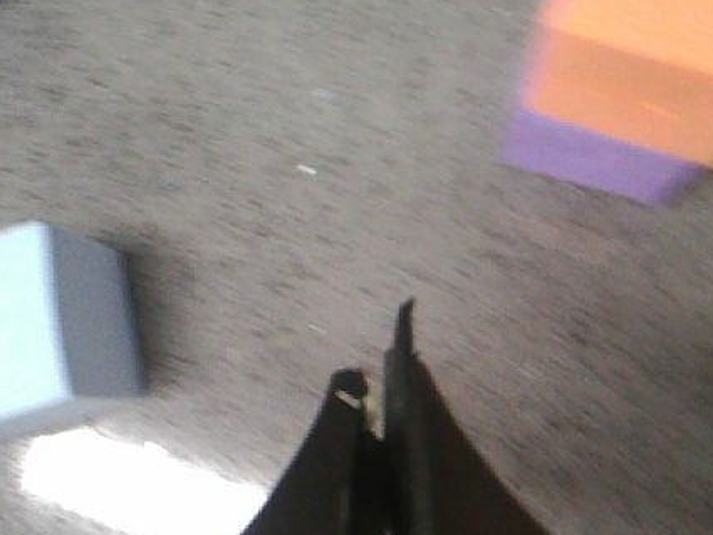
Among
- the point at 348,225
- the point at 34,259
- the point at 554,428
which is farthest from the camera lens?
the point at 348,225

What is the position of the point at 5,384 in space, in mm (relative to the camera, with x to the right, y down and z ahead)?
(-105, 35, 255)

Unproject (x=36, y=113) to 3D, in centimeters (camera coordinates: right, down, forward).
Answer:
(-13.1, -6.3, 33.8)

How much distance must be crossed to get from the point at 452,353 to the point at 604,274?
0.205ft

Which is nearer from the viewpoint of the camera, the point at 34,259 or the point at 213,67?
the point at 34,259

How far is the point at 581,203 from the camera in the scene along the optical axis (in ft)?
1.003

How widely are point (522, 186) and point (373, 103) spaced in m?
0.067

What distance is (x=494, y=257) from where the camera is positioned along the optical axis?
30.6 centimetres

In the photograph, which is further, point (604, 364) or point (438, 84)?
point (438, 84)

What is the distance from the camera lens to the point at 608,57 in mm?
197

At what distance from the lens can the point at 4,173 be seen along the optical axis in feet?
1.098

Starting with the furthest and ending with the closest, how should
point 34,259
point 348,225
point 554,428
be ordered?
point 348,225
point 554,428
point 34,259

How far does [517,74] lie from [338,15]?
0.251ft

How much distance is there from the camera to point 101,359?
0.283 m

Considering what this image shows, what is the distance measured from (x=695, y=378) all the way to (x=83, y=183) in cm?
24.1

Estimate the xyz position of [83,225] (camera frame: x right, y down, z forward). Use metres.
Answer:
(-0.107, -0.017, 0.327)

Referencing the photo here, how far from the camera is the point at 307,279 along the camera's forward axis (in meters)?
0.313

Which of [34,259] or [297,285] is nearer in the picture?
[34,259]

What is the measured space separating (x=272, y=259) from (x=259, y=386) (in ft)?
0.156

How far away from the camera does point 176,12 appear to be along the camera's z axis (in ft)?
1.108

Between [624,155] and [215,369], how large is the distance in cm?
16.4

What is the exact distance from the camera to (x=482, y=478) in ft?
0.278

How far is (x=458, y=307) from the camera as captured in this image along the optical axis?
0.305 meters
